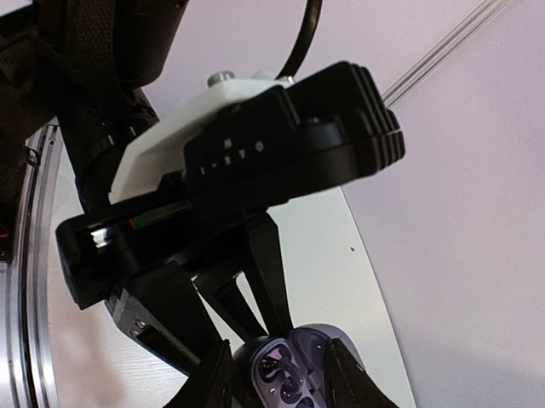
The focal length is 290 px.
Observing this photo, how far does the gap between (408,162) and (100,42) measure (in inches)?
27.24

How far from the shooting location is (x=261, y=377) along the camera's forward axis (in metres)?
0.098

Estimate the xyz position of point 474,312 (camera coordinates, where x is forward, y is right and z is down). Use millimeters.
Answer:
(485, 427, 232)

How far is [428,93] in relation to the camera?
60.5cm

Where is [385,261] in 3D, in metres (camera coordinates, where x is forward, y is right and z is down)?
(0.685, 0.280, 0.146)

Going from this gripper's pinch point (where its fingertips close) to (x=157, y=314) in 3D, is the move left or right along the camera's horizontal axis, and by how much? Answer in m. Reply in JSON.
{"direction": "left", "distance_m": 0.040}

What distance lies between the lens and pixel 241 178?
0.206ft

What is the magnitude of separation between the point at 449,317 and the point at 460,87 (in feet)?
1.710

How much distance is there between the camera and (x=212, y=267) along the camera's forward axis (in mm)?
143

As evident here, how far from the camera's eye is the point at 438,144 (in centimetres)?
58.6

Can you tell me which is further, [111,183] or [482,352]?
[482,352]

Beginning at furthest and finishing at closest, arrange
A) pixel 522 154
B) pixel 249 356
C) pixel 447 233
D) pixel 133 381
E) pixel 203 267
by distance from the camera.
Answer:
1. pixel 447 233
2. pixel 522 154
3. pixel 133 381
4. pixel 203 267
5. pixel 249 356

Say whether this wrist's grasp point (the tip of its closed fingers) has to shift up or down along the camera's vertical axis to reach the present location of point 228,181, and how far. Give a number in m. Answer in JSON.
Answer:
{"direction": "up", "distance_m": 0.058}

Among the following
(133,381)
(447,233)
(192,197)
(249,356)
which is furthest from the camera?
(447,233)

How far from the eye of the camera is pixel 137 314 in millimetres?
93

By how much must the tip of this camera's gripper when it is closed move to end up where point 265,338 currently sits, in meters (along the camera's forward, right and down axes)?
(0.016, -0.005, 0.003)

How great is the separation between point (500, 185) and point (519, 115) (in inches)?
6.16

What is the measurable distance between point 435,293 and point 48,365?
723mm

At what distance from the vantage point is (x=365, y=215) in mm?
747

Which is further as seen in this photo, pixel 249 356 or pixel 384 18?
pixel 384 18

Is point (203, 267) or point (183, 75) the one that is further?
point (183, 75)

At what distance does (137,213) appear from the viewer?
0.318 ft

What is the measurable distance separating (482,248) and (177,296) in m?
0.616

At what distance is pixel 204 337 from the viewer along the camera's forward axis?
9.6cm

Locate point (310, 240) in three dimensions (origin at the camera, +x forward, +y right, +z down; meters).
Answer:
(0.635, 0.081, 0.084)

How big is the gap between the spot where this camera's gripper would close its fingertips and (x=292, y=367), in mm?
17

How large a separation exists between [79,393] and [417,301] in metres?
0.678
